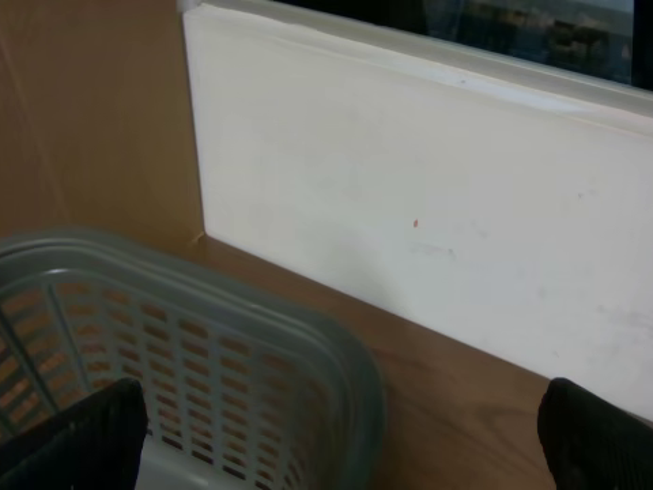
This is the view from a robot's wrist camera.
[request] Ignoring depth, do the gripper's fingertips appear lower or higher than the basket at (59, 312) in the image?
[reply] In the image, the gripper's fingertips appear lower than the basket at (59, 312).
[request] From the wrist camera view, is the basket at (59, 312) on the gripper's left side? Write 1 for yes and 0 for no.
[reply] 1
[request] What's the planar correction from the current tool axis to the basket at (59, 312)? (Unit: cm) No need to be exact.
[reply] You'd move 22cm left and 12cm down.
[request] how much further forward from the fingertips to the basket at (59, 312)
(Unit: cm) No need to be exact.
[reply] I'd say 21cm.
